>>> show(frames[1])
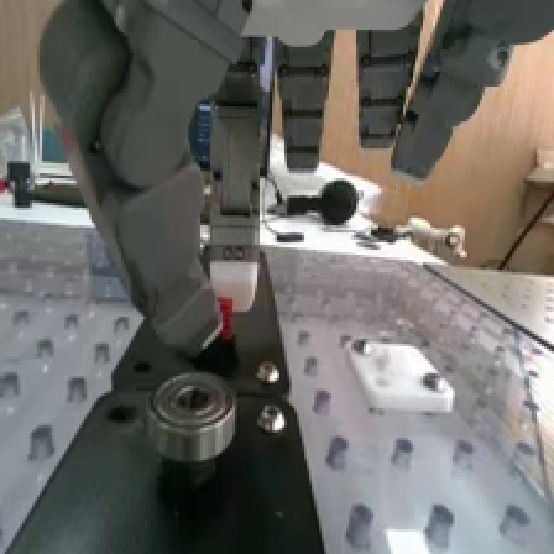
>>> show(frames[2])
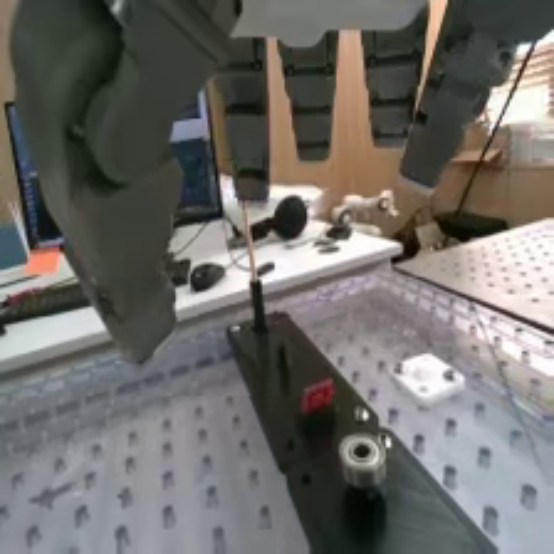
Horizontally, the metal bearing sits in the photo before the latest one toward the left.
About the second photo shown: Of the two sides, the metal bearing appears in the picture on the right.
